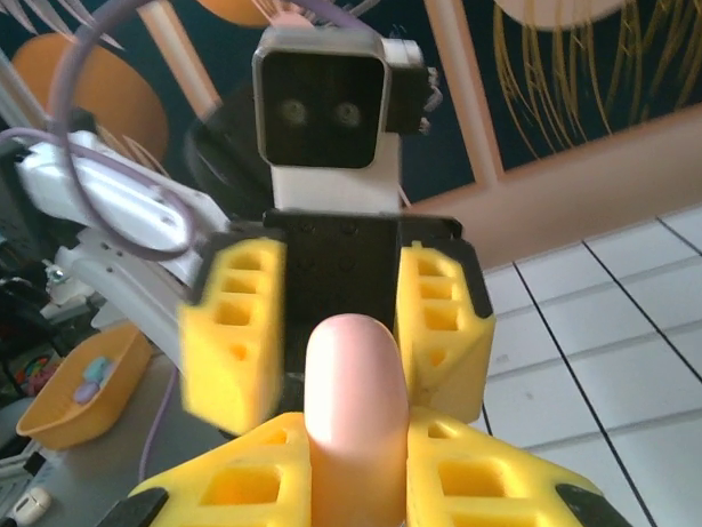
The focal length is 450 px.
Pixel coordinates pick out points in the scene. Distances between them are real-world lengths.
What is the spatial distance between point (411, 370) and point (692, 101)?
72.8 centimetres

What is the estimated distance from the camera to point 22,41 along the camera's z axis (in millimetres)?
634

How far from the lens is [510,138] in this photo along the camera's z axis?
2.163 ft

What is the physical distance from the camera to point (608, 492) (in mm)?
370

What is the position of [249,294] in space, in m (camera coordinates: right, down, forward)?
(-0.029, 0.009, 0.130)

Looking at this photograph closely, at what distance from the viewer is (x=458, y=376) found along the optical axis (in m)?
0.12

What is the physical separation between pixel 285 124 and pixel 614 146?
25.91 inches

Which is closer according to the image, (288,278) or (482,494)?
(482,494)

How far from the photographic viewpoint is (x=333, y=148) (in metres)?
0.16

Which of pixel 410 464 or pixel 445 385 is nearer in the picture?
pixel 410 464

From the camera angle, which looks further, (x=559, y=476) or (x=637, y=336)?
(x=637, y=336)

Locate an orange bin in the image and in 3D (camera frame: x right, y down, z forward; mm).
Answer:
[79,388], at (-517, 237, 841)

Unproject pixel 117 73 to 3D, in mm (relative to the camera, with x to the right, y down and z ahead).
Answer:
(-334, -270, 640)

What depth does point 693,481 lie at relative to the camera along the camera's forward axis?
1.159ft

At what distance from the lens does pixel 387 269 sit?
176 millimetres

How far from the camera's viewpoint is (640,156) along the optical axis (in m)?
0.66

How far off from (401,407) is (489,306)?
0.06 metres

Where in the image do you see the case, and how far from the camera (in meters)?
(353, 382), 0.080 meters

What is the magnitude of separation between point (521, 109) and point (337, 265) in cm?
56.8
